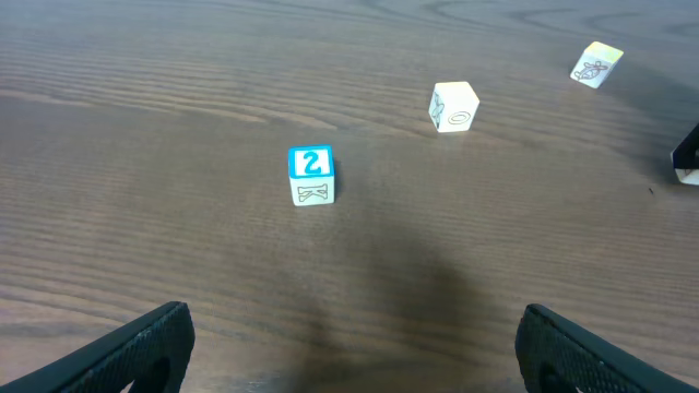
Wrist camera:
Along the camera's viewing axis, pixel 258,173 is 274 millimetres out.
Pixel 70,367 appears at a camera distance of 60 millimetres.
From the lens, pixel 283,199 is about 260 millimetres away.
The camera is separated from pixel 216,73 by 352 millimetres.
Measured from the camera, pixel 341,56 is 378 millimetres away.
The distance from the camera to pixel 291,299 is 214 millimetres.
